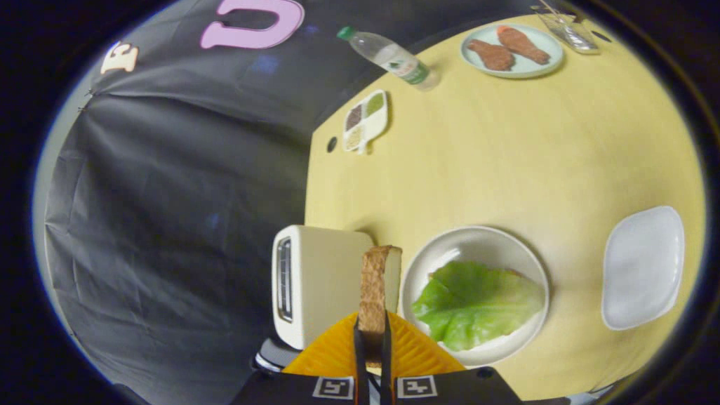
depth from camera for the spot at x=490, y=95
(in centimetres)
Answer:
Estimated at 30 centimetres.
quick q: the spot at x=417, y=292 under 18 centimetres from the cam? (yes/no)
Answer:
no
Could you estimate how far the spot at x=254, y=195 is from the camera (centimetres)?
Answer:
Somewhere near 80 centimetres.
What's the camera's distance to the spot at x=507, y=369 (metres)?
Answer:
Maybe 0.17 metres.
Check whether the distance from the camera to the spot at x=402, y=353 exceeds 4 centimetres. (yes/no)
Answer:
yes
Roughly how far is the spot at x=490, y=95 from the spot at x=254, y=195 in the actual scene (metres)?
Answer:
That's roughly 0.80 metres.
